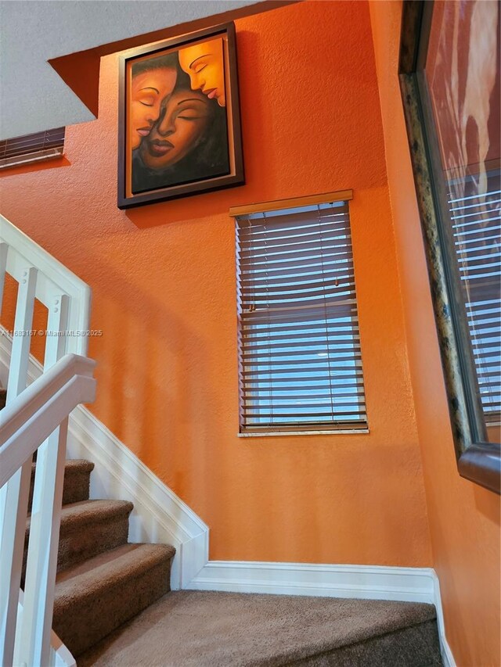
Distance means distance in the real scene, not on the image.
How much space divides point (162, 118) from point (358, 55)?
109 cm

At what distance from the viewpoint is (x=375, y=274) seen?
1912 mm

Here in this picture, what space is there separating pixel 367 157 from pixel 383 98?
0.91 feet

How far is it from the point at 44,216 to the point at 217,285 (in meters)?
1.23

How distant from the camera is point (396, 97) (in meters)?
1.35

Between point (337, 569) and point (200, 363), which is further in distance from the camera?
point (200, 363)

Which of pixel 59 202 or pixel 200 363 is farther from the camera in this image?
pixel 59 202

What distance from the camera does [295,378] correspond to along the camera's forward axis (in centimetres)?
193

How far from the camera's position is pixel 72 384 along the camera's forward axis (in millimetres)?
1219

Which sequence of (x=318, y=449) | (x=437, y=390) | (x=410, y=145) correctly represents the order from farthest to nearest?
(x=318, y=449) → (x=437, y=390) → (x=410, y=145)

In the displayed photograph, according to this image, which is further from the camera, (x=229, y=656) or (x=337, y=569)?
(x=337, y=569)

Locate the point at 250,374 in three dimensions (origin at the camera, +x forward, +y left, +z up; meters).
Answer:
(1.98, 0.00, -0.19)

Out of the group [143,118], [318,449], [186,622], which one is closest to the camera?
[186,622]

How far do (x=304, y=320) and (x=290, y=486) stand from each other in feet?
2.47

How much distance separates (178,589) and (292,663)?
71 centimetres

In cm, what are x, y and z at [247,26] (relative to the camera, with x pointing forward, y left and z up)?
(231, 2, 171)

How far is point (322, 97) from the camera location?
2.13 meters

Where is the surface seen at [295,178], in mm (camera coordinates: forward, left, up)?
(2088, -227, 781)

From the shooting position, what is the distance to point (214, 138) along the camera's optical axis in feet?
7.27

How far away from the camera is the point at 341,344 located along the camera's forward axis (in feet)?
6.27

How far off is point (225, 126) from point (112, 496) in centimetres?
198

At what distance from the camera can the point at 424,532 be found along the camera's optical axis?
1.65 metres

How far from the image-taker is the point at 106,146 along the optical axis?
2.47m
